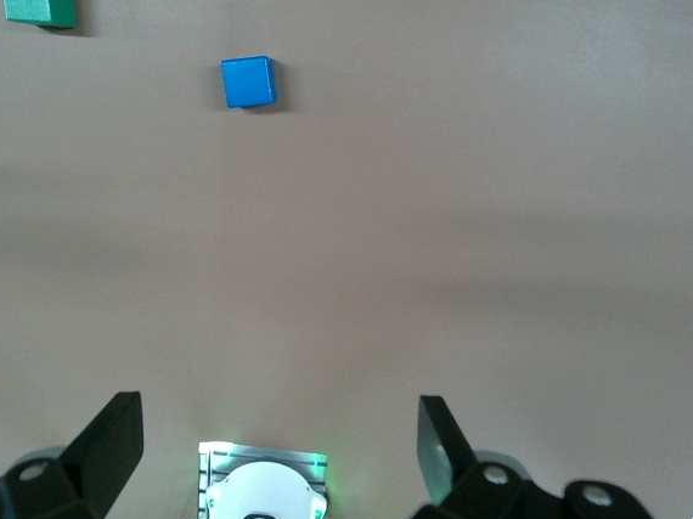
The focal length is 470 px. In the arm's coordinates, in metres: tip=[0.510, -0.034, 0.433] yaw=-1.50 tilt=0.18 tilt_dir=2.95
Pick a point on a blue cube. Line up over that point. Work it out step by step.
Blue cube: pixel (249, 80)
Going straight down, the gripper lands at: (320, 183)
Offset right in the picture ≈ -0.072 m
Offset up in the picture ≈ 0.120 m
Picture right, in the arm's axes = (cos(yaw), sin(yaw)) = (cos(-1.50), sin(-1.50)) = (0.071, -0.997)
Picture up, in the arm's axes = (-sin(yaw), cos(yaw)) = (0.997, 0.071)
Move = offset right × picture right + offset up × picture up = -0.072 × (0.071, -0.997) + 0.120 × (0.997, 0.071) = (0.115, 0.080) m
Goal = tip + move = (0.510, -0.034) + (0.115, 0.080) = (0.625, 0.046) m
Length of the move = √(0.115² + 0.080²) = 0.140 m
Lined up to begin with (within 0.02 m)? 0.140 ≥ 0.02, so no
